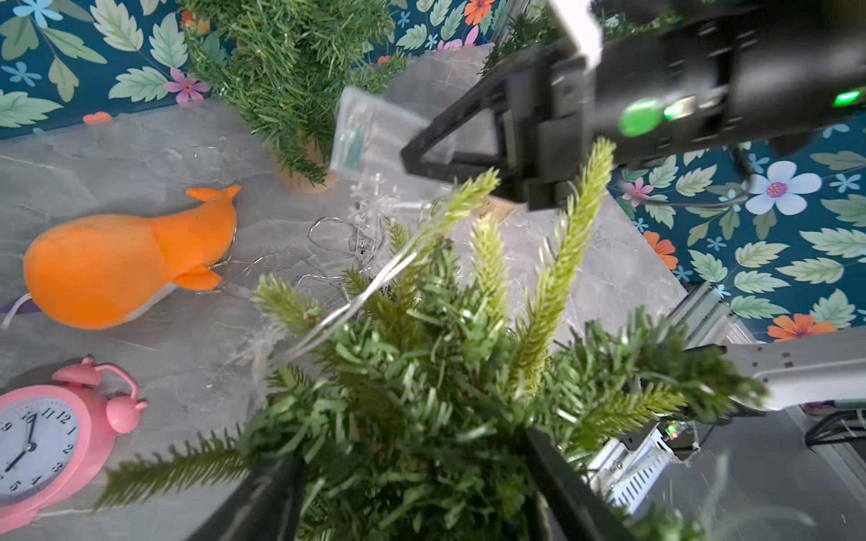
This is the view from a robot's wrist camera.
how far r the fingers from the pink alarm clock
Measure in cm. Just the number.
Answer: 41.1
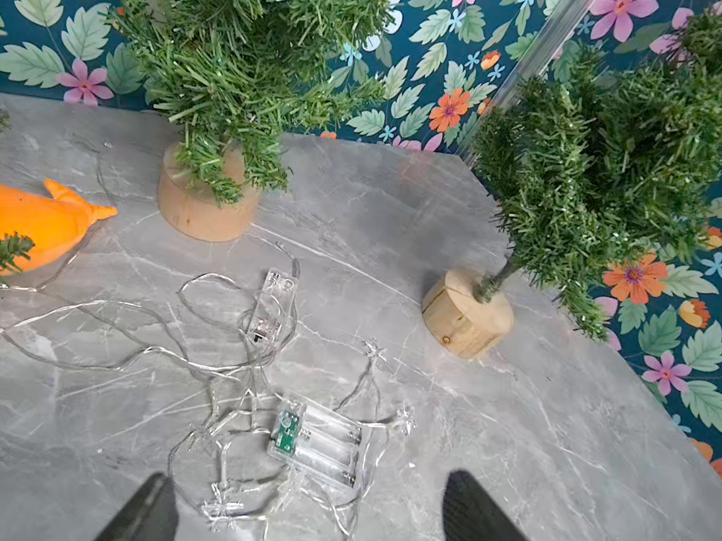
how far r the fingers from the lidless battery holder at (315, 437)
Measure in cm. Just the number.
Answer: 28.2
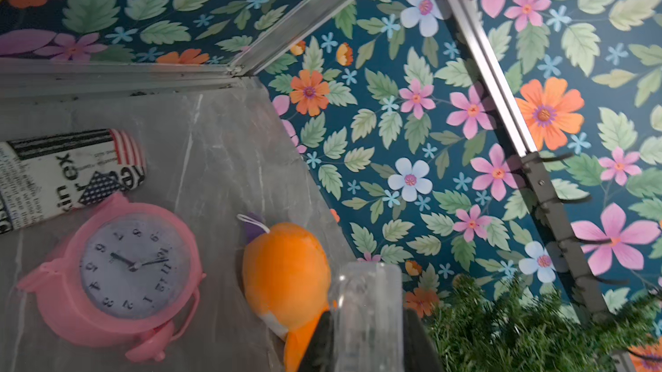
how far r the fingers from the pink alarm clock
Measure in cm. Just the number.
Answer: 26.1
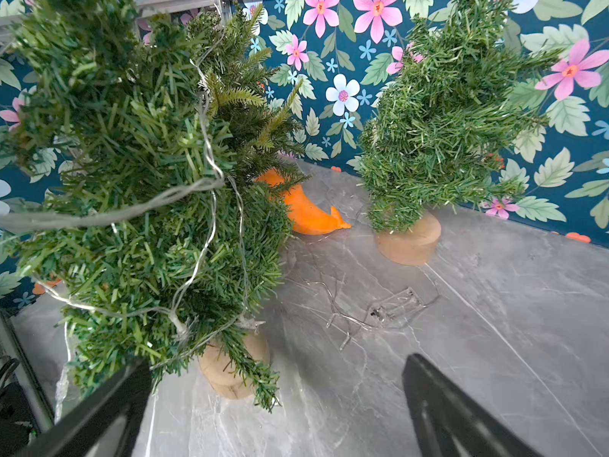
how far r the fingers from the tree at (447, 121)
Measure in cm. Just the number.
Answer: 30.9
